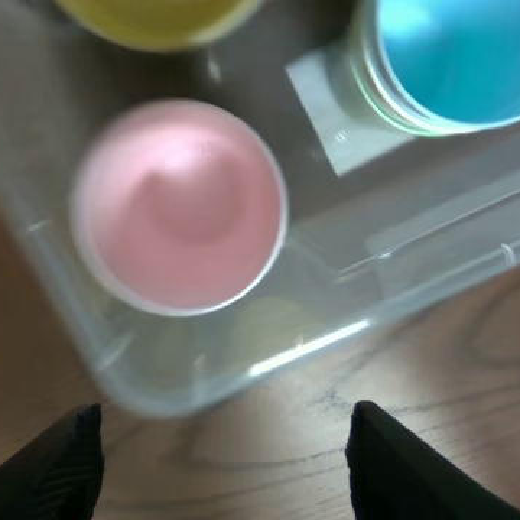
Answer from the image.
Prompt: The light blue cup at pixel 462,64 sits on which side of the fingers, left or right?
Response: For the light blue cup at pixel 462,64, it's right.

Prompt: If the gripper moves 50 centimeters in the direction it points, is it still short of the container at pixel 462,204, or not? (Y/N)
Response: N.

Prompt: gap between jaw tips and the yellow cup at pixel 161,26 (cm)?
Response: The yellow cup at pixel 161,26 is 20.3 centimeters away.

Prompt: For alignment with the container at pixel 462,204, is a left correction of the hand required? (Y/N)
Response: N.

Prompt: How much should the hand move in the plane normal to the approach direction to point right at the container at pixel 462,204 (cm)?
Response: The sideways and vertical offset from the gripper's axis to the container at pixel 462,204 is 15.6 centimeters right and 2.4 centimeters down.

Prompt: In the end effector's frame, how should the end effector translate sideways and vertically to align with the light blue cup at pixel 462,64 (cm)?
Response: The in-plane displacement from the gripper axis to the light blue cup at pixel 462,64 amounts to 12.1 centimeters right and 5.9 centimeters up.

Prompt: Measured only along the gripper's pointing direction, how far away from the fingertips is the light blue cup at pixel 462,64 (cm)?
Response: Roughly 17.5 centimeters ahead of the tips.

